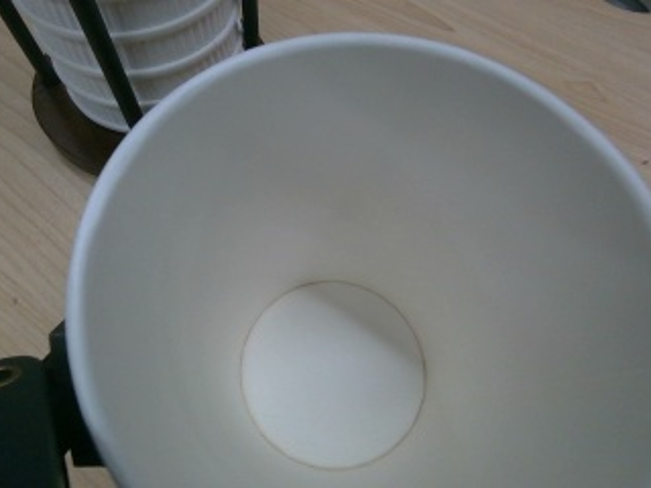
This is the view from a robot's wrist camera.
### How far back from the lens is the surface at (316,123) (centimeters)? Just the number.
7.9

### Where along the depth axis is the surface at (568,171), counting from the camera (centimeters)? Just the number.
7.2

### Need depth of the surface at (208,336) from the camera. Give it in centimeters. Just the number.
9.5

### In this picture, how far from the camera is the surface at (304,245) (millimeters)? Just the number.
106

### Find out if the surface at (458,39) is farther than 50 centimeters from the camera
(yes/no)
No

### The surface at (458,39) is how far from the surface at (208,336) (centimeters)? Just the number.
21.1

